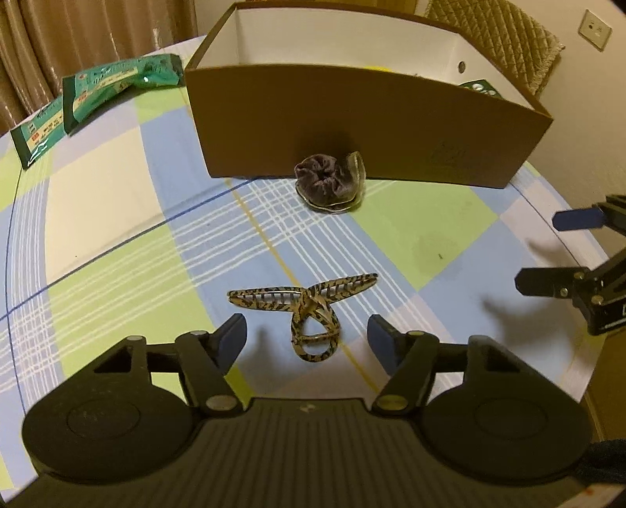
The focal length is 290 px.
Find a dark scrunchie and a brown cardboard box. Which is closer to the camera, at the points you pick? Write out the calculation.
Dark scrunchie: at (324, 180), depth ≈ 22.8 cm
Brown cardboard box: at (281, 85), depth ≈ 17.7 cm
Depths: 17.7 < 22.8
Answer: brown cardboard box
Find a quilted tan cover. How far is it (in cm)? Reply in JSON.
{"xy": [516, 41], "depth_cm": 45.3}
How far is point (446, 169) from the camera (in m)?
0.258
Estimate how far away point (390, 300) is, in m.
0.211
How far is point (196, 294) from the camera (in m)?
0.201
